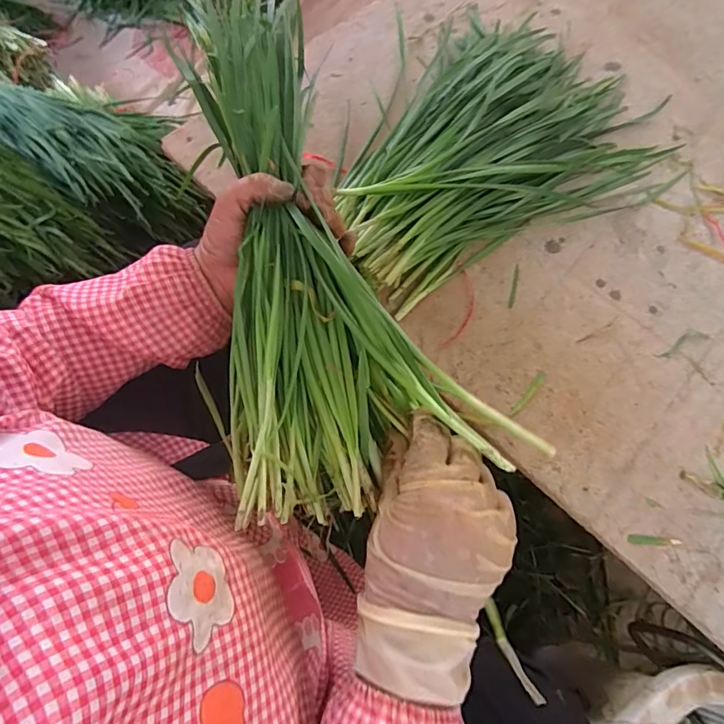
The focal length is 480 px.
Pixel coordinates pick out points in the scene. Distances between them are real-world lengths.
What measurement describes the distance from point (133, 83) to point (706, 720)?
1.42 metres

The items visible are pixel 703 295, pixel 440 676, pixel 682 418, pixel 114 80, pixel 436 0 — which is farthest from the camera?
pixel 114 80

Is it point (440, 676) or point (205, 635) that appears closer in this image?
point (205, 635)

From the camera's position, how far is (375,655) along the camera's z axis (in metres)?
0.26

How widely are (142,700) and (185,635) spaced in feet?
0.09

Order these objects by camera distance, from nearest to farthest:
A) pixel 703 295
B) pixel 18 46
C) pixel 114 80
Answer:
pixel 703 295 → pixel 18 46 → pixel 114 80

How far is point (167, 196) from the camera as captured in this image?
0.75 m

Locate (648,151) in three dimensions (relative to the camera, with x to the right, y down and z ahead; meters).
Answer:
(0.349, -0.262, 0.599)

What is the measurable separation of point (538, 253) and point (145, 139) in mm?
660

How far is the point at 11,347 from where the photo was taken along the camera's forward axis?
0.29m

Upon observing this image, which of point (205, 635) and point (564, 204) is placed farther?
point (564, 204)

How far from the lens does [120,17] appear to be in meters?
1.12

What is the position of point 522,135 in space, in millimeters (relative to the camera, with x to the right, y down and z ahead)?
(176, -255, 533)

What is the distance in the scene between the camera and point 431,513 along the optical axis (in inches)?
10.30

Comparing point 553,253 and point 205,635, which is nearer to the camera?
point 205,635

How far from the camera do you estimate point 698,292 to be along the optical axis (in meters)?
0.54

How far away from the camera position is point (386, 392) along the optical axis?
1.053 feet

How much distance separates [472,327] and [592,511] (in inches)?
7.83

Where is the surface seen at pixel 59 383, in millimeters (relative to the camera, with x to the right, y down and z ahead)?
(-211, 13, 319)

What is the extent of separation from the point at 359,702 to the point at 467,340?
329mm

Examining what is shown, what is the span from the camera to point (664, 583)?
1.410 feet

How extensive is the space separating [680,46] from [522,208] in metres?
0.41

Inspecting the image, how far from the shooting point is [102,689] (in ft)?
0.54
